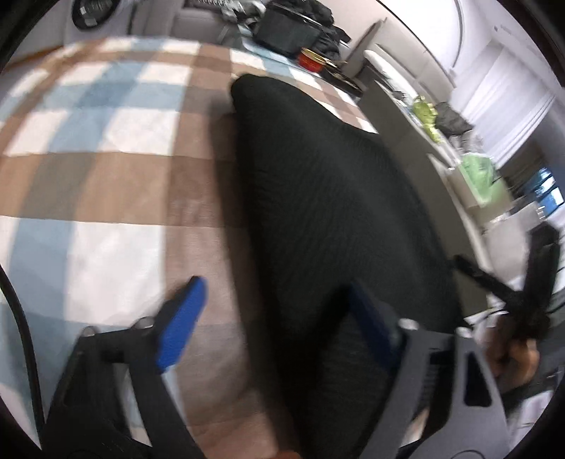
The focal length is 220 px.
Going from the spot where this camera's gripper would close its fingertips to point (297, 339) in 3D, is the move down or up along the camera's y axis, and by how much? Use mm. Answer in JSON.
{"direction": "down", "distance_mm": 30}

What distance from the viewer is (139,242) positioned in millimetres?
125

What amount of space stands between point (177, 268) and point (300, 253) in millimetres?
81

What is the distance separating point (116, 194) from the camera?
0.423 ft

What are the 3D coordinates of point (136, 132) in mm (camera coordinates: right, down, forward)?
(-132, -86, 160)

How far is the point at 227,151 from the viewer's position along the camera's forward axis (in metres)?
0.201

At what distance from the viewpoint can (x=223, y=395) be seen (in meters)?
0.102

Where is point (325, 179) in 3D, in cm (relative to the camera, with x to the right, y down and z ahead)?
(3.7, -3.3, 16.0)

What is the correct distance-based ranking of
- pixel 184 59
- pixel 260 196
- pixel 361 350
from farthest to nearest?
pixel 184 59 → pixel 260 196 → pixel 361 350

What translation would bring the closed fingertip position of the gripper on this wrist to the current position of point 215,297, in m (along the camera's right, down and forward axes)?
(-0.040, 0.014, 0.003)

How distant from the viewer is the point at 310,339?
109 mm

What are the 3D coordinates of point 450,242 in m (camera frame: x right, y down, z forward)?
(0.461, 0.050, 0.437)

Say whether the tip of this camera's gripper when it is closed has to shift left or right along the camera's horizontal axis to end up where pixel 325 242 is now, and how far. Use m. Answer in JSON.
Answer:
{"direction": "right", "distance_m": 0.032}

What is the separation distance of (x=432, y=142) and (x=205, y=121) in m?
0.992

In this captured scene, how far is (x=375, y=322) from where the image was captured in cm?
8.1

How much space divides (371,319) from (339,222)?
75 millimetres

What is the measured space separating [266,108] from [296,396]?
225mm

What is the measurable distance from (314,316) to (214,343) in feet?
0.212

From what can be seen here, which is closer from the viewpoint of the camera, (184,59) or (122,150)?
(122,150)

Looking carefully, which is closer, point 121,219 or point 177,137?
point 121,219

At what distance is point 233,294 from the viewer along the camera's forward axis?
14.1 centimetres

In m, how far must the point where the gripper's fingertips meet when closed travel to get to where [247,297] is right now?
0.030

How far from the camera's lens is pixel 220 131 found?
0.691 feet

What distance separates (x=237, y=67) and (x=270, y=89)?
0.199 m

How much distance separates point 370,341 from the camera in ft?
0.266

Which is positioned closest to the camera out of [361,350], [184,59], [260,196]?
[361,350]

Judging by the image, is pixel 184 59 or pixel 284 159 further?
pixel 184 59
